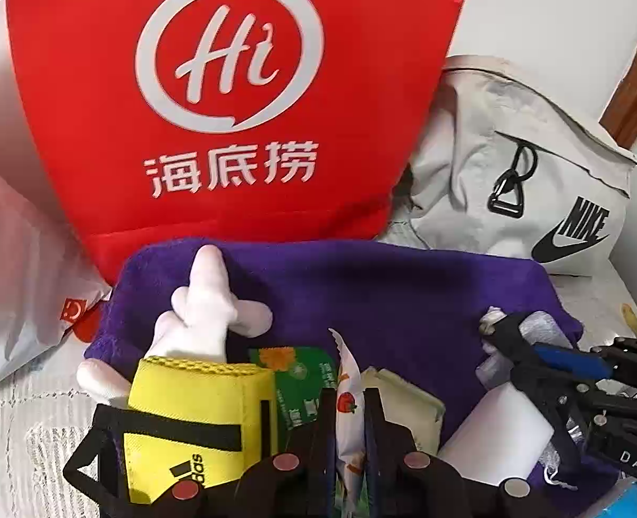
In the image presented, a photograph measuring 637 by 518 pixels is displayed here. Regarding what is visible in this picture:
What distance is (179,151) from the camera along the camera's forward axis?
15.5cm

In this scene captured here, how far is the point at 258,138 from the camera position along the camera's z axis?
0.533 feet

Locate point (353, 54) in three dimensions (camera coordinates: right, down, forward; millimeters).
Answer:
(14, -102, 137)

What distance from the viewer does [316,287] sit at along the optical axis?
222 mm

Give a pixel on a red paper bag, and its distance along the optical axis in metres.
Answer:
[226, 106], 0.144 metres

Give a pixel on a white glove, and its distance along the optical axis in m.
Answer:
(205, 307), 0.145 m

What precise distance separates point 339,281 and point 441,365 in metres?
0.09

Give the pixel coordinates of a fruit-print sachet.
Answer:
[345, 371]

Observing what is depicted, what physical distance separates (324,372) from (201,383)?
8.9 cm

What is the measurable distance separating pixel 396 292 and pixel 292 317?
0.08 m

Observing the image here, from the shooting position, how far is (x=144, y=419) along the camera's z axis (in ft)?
0.35

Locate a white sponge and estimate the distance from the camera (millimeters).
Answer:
[496, 435], 140 millimeters

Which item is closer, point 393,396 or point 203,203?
point 393,396

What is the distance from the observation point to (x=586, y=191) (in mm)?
225

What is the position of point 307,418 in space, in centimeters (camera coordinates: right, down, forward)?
(-0.7, 8.2, 15.4)

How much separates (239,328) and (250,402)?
0.06 metres

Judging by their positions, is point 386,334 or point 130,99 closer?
point 130,99

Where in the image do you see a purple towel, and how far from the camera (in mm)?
(406, 297), 233 mm

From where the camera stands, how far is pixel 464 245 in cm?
24.9

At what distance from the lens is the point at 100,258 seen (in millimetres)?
196

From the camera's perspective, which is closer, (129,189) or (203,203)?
(129,189)

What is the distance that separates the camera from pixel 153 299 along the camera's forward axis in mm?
186
